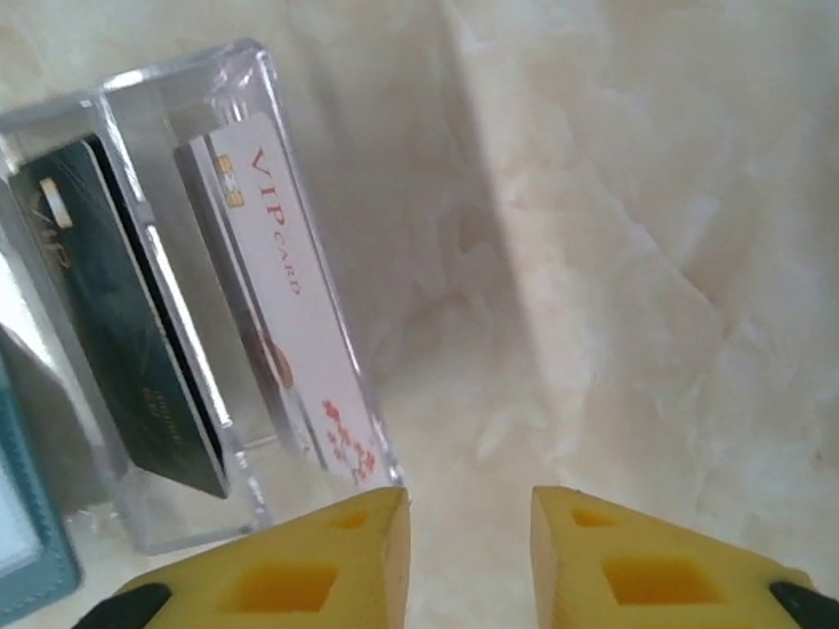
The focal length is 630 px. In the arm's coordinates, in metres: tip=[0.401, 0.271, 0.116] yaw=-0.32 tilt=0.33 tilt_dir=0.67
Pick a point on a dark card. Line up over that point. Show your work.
Dark card: pixel (69, 192)
Where the gripper would land: (406, 335)
Offset right in the image ≈ -0.076 m
Offset up in the image ≈ 0.046 m
Image right, in the arm's axes = (cos(yaw), sin(yaw)) = (cos(-0.32), sin(-0.32)) = (0.949, -0.315)
Image up, in the arm's axes = (-sin(yaw), cos(yaw)) = (0.315, 0.949)
Move = offset right × image right + offset up × image up = -0.076 × (0.949, -0.315) + 0.046 × (0.315, 0.949) = (-0.058, 0.068) m
Target = tip + move = (0.401, 0.271) + (-0.058, 0.068) = (0.343, 0.339) m
Length of the move = √((-0.058)² + 0.068²) = 0.089 m
Lined up before the move (within 0.02 m)? 0.089 ≥ 0.02, so no
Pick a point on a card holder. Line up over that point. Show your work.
Card holder: pixel (47, 577)
Where the gripper would land: (406, 335)
Offset right in the image ≈ -0.097 m
Offset up in the image ≈ -0.052 m
Image right, in the arm's axes = (cos(yaw), sin(yaw)) = (cos(-0.32), sin(-0.32)) = (0.949, -0.315)
Image up, in the arm's axes = (-sin(yaw), cos(yaw)) = (0.315, 0.949)
Move = offset right × image right + offset up × image up = -0.097 × (0.949, -0.315) + (-0.052) × (0.315, 0.949) = (-0.108, -0.019) m
Target = tip + move = (0.401, 0.271) + (-0.108, -0.019) = (0.293, 0.252) m
Length of the move = √((-0.108)² + (-0.019)²) = 0.110 m
Lined up before the move (within 0.02 m)? 0.110 ≥ 0.02, so no
